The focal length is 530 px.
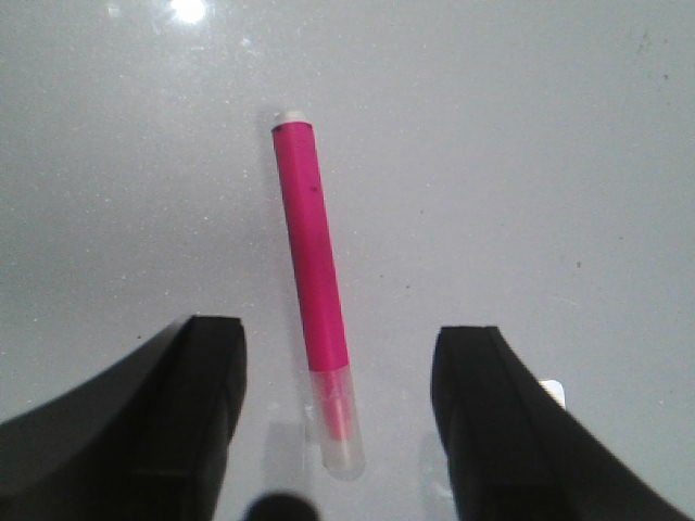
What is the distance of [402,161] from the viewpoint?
0.22 meters

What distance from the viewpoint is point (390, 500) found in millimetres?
208

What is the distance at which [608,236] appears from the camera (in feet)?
0.74

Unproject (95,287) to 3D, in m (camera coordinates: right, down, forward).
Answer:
(-0.095, 0.019, 0.201)

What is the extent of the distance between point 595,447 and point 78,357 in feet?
0.60

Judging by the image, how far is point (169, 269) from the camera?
0.20m

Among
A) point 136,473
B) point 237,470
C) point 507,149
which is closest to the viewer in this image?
point 136,473

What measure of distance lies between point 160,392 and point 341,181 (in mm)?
137

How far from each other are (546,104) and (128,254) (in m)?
0.18

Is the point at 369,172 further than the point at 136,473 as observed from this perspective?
Yes

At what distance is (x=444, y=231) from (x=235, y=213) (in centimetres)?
8.4

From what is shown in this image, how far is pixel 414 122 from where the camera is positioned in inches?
8.61

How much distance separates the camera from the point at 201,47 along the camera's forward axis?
0.21m

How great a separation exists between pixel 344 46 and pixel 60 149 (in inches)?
4.61

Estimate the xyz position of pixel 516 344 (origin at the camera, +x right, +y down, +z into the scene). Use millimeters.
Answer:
(68, 44, 217)

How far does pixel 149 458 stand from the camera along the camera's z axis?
76 millimetres

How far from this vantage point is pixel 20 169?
201 millimetres

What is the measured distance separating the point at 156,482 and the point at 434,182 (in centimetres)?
16.7

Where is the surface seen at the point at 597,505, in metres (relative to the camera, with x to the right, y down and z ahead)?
(0.030, 0.033, 0.065)

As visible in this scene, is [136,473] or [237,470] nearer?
[136,473]

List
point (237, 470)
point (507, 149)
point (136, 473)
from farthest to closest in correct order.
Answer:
1. point (507, 149)
2. point (237, 470)
3. point (136, 473)

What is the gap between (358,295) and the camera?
212mm
